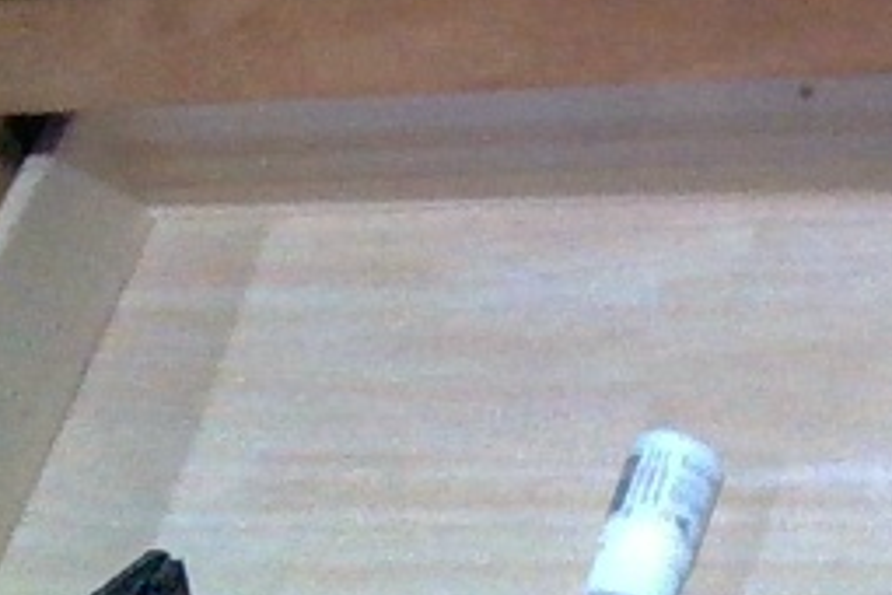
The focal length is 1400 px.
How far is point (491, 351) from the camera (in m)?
0.50
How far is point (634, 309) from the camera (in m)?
0.51
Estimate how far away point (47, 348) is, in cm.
50.1
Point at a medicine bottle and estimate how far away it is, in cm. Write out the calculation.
Position in the image: (648, 526)
Opposite edges: (607, 517), (699, 552)
Size in pixels = sqrt((699 - 607)**2 + (552 - 517)**2) = 98 px
Real size ~ 3.0 cm
Distance from the camera = focal length * real size / size in pixels = 1400 * 3.0 / 98 = 42.9 cm
